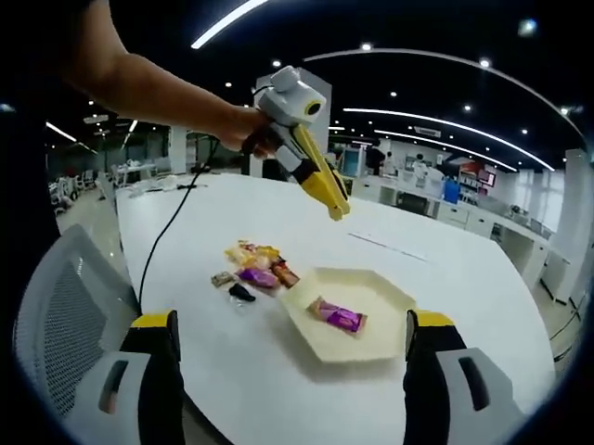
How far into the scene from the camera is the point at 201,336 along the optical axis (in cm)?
21.5

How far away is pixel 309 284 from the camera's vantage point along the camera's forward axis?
0.326m

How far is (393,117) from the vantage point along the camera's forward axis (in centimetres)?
455.6

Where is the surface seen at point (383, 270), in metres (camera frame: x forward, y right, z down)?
(0.415, 0.210, 0.101)

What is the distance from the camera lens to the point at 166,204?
773mm

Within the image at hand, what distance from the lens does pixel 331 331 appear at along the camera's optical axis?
9.67 inches

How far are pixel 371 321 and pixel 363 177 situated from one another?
2.512 m

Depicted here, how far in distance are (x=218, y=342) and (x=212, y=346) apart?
0.036 ft

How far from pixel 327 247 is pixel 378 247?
0.156m

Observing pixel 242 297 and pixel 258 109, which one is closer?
pixel 258 109

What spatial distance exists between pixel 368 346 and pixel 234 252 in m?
0.318

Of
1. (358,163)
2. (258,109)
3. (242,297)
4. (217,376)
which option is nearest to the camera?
(217,376)

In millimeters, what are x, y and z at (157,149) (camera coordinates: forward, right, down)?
(4685, -4232, -2404)

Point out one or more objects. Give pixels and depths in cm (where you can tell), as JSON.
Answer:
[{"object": "white table", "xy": [520, 287]}, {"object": "cream hexagonal tray", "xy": [388, 338], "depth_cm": 22.5}, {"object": "purple-wrapped sweet", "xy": [340, 316], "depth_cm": 25.4}]

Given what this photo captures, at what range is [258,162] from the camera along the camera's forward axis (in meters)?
3.231

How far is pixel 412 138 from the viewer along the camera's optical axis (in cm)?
502.1

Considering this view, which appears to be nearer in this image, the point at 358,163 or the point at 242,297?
the point at 242,297

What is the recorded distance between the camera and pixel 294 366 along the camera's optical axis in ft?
0.631
